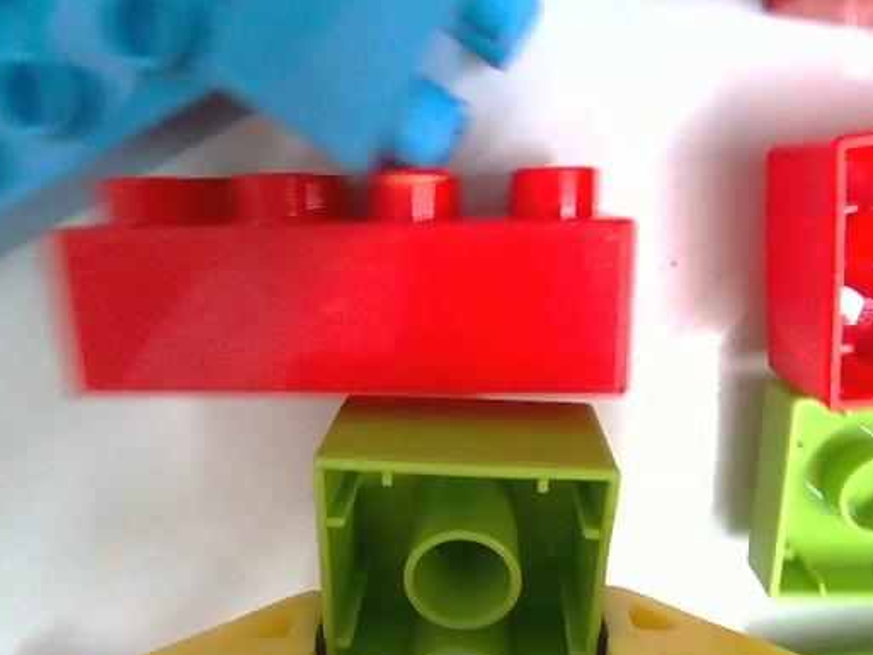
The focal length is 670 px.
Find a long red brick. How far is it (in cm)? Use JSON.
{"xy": [346, 303], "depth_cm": 7.1}
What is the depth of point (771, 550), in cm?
9.8
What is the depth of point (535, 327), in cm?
7.1
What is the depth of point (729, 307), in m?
0.099
